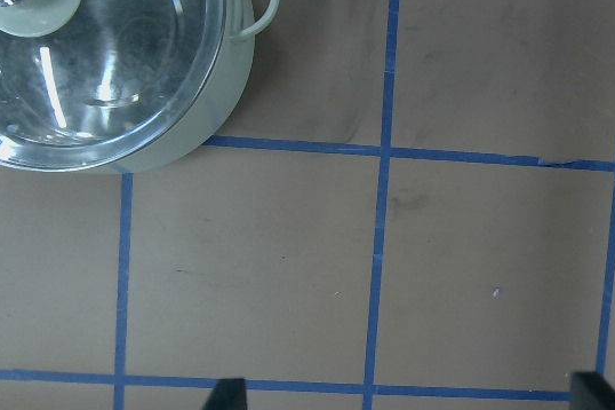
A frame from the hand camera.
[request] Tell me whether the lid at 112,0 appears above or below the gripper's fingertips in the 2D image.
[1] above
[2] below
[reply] [1] above
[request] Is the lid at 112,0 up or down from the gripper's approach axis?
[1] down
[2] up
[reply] [2] up
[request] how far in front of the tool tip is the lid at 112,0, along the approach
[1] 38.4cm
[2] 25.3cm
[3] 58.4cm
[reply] [2] 25.3cm
